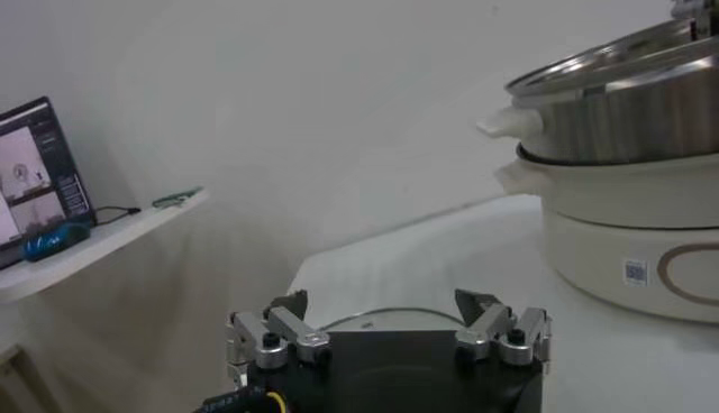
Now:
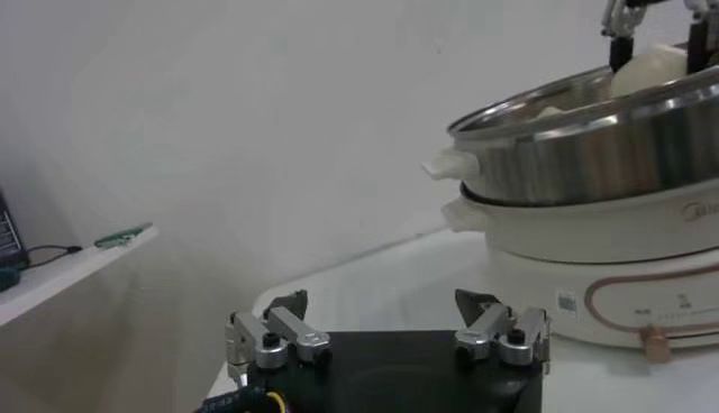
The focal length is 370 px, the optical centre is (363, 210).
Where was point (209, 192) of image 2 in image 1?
[257, 158]
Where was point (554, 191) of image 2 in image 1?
[628, 147]
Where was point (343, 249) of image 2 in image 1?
[387, 218]
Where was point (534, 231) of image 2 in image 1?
[600, 193]
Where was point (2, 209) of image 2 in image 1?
[72, 171]
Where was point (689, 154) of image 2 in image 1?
out of view
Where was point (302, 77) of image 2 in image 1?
[350, 40]
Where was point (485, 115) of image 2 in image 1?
[549, 73]
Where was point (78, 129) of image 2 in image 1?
[136, 96]
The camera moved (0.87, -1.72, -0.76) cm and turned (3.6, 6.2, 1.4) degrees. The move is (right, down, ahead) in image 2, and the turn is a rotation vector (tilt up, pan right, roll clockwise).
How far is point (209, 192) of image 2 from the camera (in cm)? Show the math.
Match in image 1: (257, 158)
Lens distortion: small
Corrected for the turn = (257, 158) rotated by (-3.6, -6.2, -1.4) degrees = (212, 183)
Disparity in y = 183 - 192 = -9 px, too small to triangulate
Depth ≈ 71.9 cm
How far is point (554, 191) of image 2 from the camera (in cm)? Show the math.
Match in image 1: (628, 147)
Lens distortion: small
Corrected for the turn = (628, 147) rotated by (-3.6, -6.2, -1.4) degrees = (568, 169)
Disparity in y = 169 - 191 = -22 px
Pixels from centre = 169 - 210 = -41 px
Depth = (focal length · move down - pixels from centre · move ahead) / disparity = (370 · (-1.72) - (-41) · (-0.76)) / (-22) = (-636.4 - 31.16) / (-22) = -667.56 / (-22) = 30.3 cm
